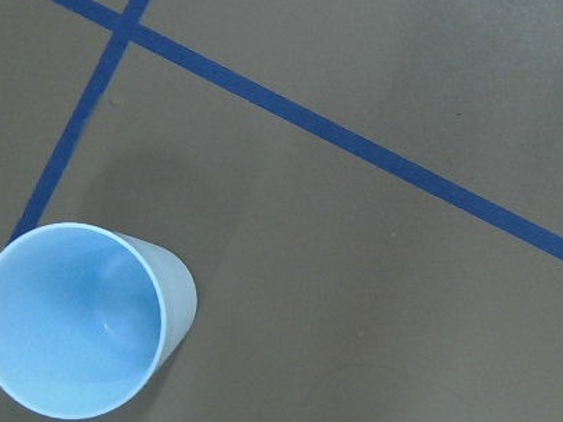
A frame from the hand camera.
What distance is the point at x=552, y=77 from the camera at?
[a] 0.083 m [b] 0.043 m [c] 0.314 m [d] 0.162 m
[c]
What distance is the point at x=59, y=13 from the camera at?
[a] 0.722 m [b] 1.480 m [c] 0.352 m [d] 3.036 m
[c]
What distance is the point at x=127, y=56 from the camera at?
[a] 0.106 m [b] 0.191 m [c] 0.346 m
[c]
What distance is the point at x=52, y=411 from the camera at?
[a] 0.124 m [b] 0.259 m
[b]
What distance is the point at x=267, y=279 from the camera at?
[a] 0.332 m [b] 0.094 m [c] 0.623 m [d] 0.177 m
[a]
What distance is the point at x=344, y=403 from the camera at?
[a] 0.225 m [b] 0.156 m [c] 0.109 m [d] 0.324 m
[d]
